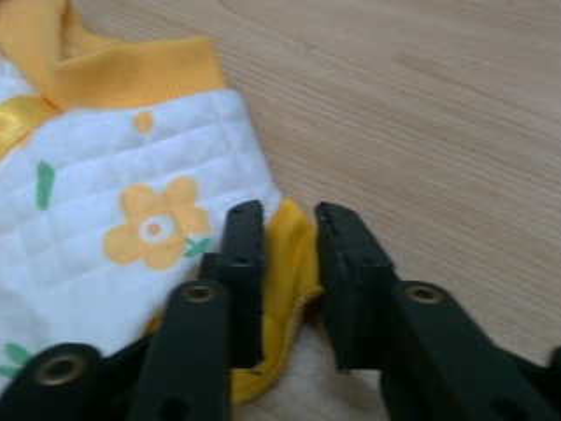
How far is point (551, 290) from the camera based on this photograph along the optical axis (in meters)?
0.108

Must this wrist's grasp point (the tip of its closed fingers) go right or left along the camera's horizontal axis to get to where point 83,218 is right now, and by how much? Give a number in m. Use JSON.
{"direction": "left", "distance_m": 0.051}

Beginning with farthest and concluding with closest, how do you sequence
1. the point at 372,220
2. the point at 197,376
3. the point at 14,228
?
the point at 372,220 → the point at 14,228 → the point at 197,376

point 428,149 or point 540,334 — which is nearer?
point 540,334

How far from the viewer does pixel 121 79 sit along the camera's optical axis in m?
0.114

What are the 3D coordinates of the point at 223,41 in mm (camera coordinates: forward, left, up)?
(165, 25, 74)

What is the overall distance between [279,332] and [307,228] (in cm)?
2.6

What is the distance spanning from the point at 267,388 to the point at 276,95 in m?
0.104

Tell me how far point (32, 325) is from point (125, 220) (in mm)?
31

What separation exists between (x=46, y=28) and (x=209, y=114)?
78mm

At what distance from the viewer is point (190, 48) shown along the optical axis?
121mm

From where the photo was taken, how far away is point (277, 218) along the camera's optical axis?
9.7 cm

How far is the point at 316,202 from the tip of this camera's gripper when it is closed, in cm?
1.7

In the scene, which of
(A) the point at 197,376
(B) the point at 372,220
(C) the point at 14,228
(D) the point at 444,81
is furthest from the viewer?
(D) the point at 444,81

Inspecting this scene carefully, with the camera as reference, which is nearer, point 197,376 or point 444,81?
point 197,376

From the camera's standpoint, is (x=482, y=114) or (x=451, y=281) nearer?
(x=451, y=281)

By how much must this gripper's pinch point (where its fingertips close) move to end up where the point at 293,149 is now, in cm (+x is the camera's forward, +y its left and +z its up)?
(2.2, -0.3, 2.8)

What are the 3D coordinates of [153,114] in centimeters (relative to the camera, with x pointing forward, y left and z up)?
(10.5, 3.6, 2.7)

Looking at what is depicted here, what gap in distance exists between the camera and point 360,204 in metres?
0.123

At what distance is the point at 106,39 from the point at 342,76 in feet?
0.332

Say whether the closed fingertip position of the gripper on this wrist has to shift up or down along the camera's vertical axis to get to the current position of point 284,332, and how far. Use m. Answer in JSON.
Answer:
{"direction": "down", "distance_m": 0.021}

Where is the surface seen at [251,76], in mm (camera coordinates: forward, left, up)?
(153, 12, 54)

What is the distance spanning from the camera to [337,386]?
0.097 m

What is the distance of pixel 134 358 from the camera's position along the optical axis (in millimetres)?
62

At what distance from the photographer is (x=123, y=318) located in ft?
0.271

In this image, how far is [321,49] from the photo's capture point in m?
0.160
